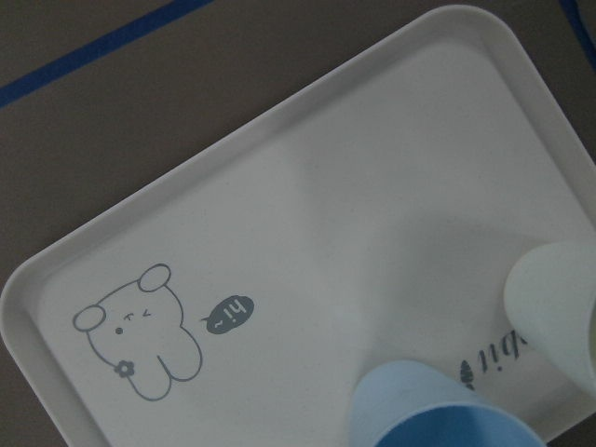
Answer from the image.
Query: Which is at a greater distance from the camera, point (517, 434) or point (521, 370)?
Result: point (521, 370)
Query: Camera distance of point (354, 313) (millimeters)? Digits only.
Result: 234
Query: Please report the distance between the lens and point (480, 25). Report lengths in millimeters. Digits only.
Result: 229
Query: What's the depth to point (282, 69) (millimeters)? Digits only.
Result: 234
